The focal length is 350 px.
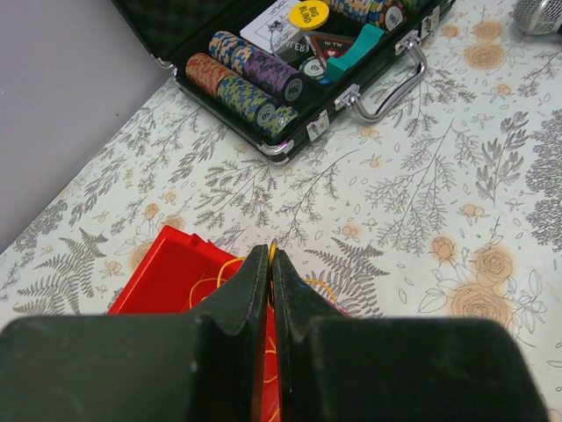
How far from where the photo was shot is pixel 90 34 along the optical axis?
397mm

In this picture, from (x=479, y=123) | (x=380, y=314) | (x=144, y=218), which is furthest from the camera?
(x=144, y=218)

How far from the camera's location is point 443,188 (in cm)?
31.9

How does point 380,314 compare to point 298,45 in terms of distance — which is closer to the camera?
point 380,314

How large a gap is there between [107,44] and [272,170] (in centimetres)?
26.1

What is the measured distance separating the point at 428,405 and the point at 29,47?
46.7cm

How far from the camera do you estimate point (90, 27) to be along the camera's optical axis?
1.292ft

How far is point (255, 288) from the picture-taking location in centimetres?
9.9

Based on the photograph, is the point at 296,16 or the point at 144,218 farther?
the point at 296,16

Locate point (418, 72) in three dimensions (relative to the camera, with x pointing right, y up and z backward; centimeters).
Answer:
(15.9, 15.6, -37.6)

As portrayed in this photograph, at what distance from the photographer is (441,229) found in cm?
30.4

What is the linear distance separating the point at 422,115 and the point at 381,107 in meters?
0.044

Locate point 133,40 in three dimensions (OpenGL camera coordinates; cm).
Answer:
(-18.1, 22.3, -43.8)

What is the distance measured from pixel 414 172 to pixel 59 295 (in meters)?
0.396

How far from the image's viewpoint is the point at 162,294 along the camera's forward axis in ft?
0.953

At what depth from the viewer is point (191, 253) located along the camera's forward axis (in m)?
0.274

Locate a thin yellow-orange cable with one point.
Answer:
[273, 249]

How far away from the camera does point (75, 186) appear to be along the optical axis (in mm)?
443

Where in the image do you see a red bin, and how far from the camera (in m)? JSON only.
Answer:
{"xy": [171, 269], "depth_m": 0.290}
